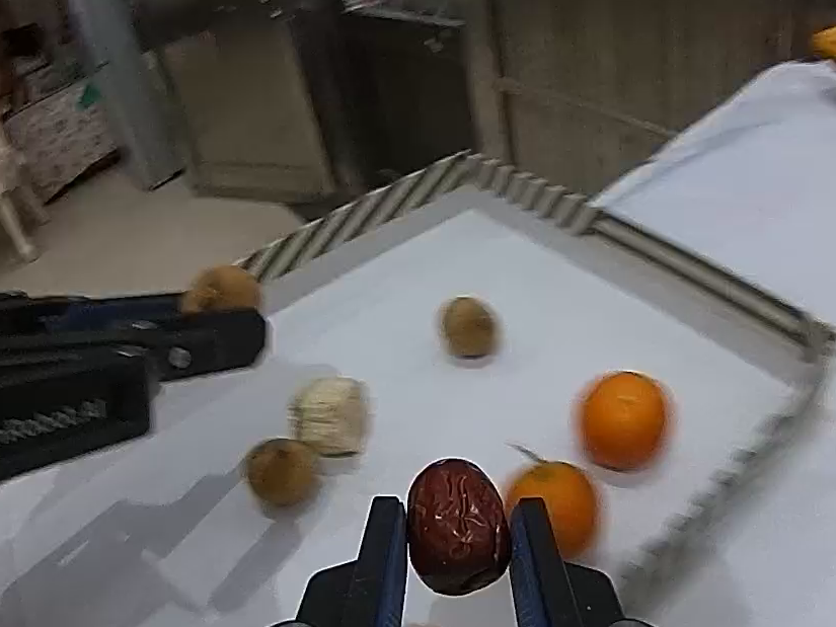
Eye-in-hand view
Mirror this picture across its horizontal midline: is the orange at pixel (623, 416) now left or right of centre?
Right.

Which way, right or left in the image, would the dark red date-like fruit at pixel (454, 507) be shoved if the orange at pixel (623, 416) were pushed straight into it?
Left.

